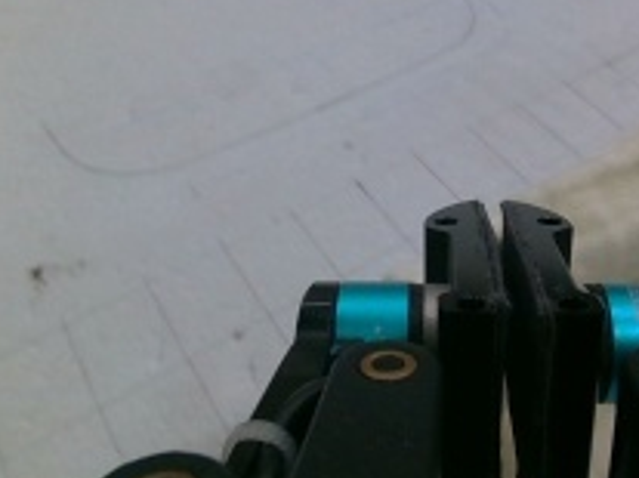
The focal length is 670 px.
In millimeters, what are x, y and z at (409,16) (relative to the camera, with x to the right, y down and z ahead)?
(32, -78, 231)

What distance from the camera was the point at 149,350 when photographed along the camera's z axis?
0.511ft

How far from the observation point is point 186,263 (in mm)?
170

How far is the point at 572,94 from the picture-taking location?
201 mm

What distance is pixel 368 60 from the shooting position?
21.6cm

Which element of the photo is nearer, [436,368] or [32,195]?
[436,368]

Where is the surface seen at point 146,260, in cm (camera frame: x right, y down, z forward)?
(-4.1, 0.5, 17.2)

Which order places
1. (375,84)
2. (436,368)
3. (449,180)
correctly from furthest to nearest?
1. (375,84)
2. (449,180)
3. (436,368)

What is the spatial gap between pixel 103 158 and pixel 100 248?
0.032m

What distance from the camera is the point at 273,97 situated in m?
0.207

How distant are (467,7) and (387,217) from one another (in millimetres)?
103

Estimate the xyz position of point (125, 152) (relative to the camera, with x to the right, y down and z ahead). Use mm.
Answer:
(-53, -24, 196)

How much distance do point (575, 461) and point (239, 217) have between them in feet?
0.385

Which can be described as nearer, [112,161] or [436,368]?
[436,368]

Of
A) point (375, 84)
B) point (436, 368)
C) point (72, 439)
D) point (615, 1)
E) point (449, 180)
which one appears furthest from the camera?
point (615, 1)

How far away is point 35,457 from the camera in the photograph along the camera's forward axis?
14.3 cm

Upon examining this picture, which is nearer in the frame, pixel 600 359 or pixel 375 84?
pixel 600 359

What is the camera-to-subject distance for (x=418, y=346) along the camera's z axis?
0.240 feet

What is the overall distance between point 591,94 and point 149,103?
0.135m

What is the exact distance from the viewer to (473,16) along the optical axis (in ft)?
0.751

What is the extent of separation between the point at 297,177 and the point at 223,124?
0.031 m

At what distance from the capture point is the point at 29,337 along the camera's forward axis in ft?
0.527

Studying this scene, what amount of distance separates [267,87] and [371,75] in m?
0.033
